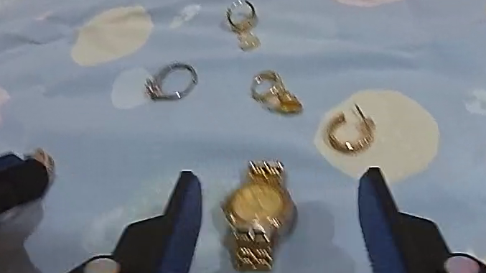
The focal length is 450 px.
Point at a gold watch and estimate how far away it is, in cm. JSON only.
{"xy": [257, 215], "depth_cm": 14.1}
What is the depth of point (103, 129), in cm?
19.8
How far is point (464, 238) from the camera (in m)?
0.133
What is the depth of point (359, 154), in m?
0.165
